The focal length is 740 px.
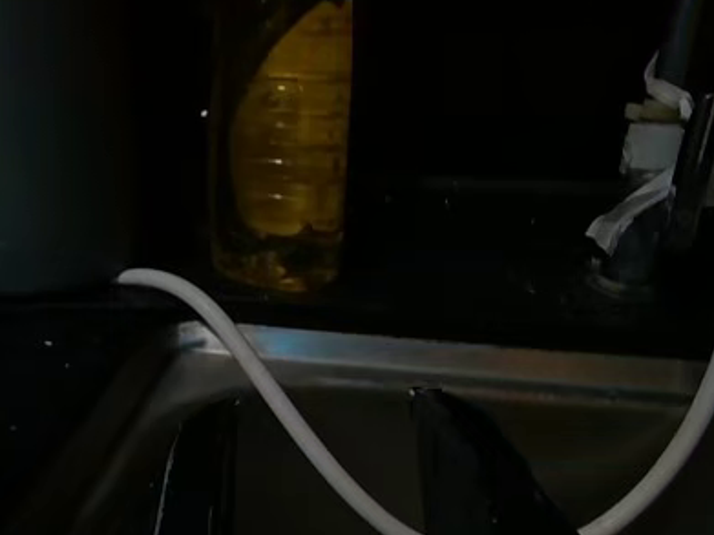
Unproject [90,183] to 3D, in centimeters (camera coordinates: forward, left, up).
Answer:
(38.8, 14.6, 4.7)

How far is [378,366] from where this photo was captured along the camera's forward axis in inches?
15.94

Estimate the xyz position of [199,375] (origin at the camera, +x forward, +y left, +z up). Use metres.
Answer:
(0.390, 0.085, -0.058)

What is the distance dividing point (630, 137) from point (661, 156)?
0.066 feet

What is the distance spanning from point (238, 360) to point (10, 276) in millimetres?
137

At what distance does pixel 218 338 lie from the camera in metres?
0.403

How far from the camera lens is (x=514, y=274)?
45.4 cm

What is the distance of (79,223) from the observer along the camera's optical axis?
390 millimetres

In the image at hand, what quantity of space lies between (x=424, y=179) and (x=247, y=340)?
0.542ft

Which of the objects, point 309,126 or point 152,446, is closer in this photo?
point 152,446

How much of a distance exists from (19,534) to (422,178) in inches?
12.83

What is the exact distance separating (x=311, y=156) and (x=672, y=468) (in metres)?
0.248

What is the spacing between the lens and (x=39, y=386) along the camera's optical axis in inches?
12.38

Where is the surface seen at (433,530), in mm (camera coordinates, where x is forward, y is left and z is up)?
(93, -10, -33)

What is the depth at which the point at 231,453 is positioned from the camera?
85mm

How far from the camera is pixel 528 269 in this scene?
1.506ft

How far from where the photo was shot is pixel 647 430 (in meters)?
0.398

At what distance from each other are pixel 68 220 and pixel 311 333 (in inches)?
5.85

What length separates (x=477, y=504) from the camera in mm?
83
